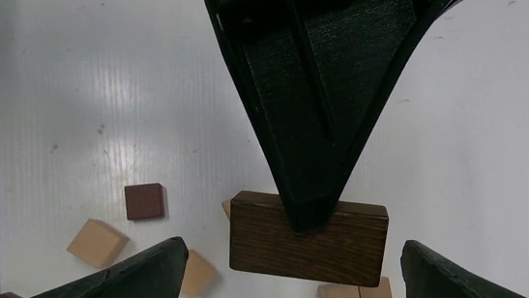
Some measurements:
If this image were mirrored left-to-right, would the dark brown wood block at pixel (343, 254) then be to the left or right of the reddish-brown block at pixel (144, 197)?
Left
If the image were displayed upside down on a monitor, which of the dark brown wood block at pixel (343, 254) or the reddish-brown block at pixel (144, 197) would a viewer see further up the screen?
The dark brown wood block
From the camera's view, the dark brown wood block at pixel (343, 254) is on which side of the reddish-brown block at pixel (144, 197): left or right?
Right
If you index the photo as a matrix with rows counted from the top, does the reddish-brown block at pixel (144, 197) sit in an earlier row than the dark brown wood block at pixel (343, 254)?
Yes
